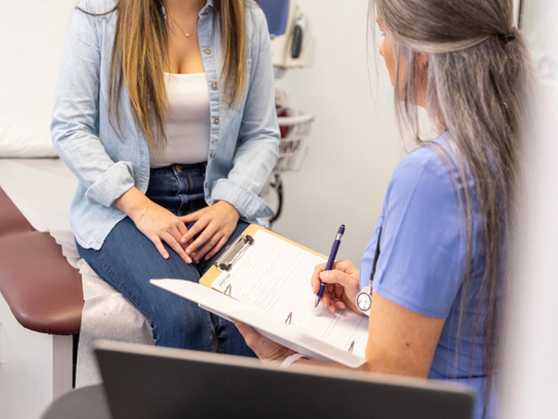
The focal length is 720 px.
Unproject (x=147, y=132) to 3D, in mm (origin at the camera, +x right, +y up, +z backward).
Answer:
(-243, 142, -1318)

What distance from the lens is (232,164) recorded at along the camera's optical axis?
1493mm

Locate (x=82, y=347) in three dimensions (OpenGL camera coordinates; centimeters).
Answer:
(-33, -23, -119)

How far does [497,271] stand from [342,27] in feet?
5.93

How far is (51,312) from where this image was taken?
116 cm

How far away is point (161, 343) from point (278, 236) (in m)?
0.26

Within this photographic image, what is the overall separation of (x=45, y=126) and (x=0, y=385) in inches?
26.8

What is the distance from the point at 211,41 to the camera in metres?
1.41

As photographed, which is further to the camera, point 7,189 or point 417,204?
point 7,189

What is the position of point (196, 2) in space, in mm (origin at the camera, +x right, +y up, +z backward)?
(-162, 409, -1417)

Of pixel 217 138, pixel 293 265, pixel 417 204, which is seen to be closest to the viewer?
pixel 417 204

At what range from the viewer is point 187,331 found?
1.16 meters

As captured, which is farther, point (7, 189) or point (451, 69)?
point (7, 189)

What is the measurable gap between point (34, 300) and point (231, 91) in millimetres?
533

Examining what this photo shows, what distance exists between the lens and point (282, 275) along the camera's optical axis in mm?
1114

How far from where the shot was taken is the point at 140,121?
1.31 m

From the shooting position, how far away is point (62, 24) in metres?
2.08

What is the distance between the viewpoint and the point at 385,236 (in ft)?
2.55

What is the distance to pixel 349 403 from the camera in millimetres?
517

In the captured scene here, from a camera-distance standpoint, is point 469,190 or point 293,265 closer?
point 469,190

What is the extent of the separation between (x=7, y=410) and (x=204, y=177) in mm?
685

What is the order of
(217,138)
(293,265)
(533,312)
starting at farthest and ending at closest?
1. (217,138)
2. (293,265)
3. (533,312)

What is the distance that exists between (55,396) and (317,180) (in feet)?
5.20
